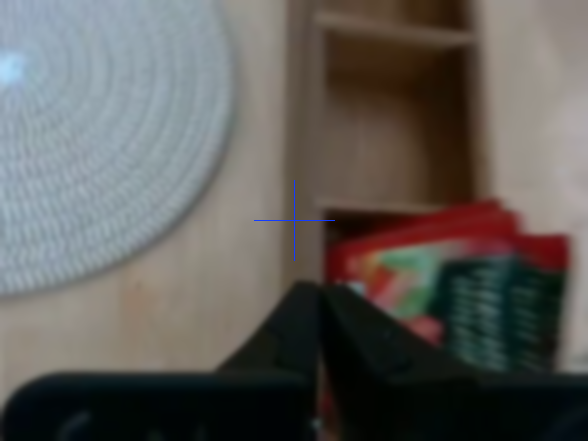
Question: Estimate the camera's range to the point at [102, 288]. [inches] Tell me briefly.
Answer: Depth: 6.6 inches.

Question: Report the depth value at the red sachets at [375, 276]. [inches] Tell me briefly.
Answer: About 5.3 inches from the camera.

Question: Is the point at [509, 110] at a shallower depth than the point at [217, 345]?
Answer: no

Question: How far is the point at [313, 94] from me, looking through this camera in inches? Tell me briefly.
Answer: 6.1 inches or so.

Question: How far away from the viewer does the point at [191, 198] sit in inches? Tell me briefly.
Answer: About 7.0 inches.

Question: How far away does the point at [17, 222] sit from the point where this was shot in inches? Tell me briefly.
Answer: Approximately 6.4 inches.

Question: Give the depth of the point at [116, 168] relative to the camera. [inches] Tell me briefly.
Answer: Roughly 6.8 inches.

